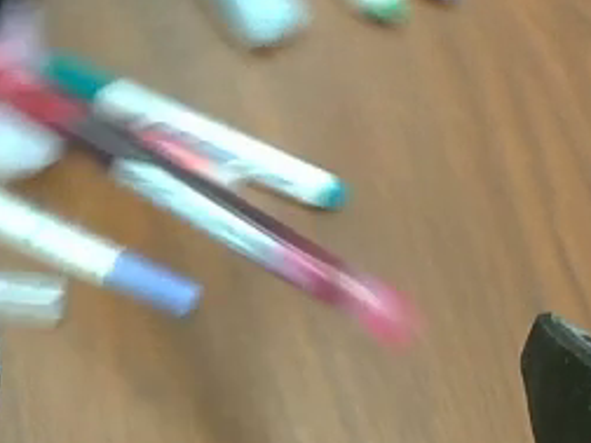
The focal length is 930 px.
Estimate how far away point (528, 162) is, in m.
0.35
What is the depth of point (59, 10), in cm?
34.7
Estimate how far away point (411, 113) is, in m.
0.35
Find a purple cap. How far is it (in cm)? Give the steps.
Pixel: (134, 275)
Endpoints: (113, 267), (195, 302)
Apparent size = √((195 - 113)² + (302 - 267)²) = 89 px
True size ≈ 3.0 cm
Distance from the camera = focal length × true size / apparent size = 930 × 3.0 / 89 = 31.3 cm
